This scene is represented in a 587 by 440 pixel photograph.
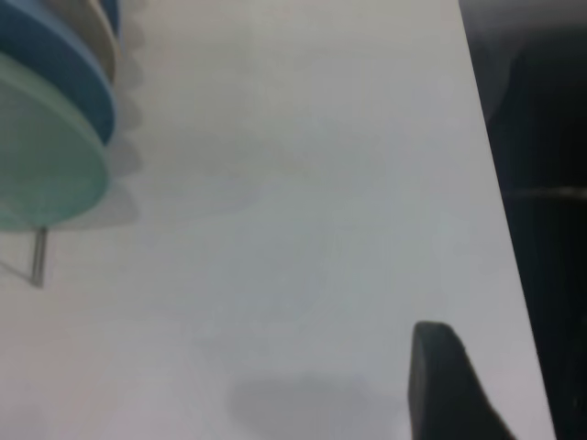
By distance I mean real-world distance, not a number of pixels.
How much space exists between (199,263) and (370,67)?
0.773 ft

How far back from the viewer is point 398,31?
52.0 cm

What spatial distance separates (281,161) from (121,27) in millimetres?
176

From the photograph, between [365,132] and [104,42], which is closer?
[104,42]

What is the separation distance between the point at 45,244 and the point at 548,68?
0.505 m

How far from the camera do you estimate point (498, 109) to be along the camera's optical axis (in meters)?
0.591

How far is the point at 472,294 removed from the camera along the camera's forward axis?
1.455 feet

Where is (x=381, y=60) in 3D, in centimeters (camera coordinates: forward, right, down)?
(50.5, 8.3, -14.9)

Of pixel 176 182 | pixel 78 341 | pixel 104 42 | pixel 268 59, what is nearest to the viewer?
pixel 104 42

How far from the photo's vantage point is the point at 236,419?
38.3cm

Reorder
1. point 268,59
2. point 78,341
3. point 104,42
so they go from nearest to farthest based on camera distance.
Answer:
1. point 104,42
2. point 78,341
3. point 268,59

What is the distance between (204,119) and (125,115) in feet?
0.202

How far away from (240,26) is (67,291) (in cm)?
26.7

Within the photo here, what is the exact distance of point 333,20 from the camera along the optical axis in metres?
0.511

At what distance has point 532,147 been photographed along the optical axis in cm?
59.0

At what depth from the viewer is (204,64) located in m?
0.473

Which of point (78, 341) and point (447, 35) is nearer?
point (78, 341)

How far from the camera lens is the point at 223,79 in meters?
0.471

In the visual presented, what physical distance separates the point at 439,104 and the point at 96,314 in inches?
13.24

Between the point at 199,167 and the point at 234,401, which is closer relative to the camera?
the point at 234,401

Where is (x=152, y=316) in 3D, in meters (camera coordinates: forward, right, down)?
(0.397, -0.096, 0.065)

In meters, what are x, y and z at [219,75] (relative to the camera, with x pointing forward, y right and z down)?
(0.472, -0.058, -0.126)

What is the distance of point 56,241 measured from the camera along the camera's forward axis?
0.403m
